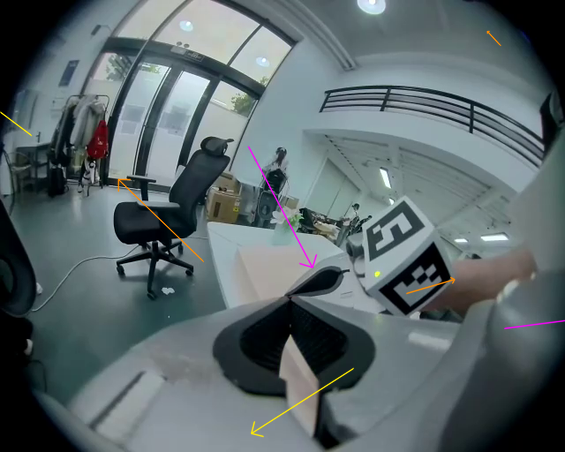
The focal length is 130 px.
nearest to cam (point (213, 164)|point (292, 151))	Point (213, 164).
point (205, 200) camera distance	2.24 metres.
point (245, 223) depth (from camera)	2.29 metres.
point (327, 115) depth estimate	2.12 metres.
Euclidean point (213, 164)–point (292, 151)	2.36 metres.
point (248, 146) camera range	2.21 metres.
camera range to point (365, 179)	4.33 metres.
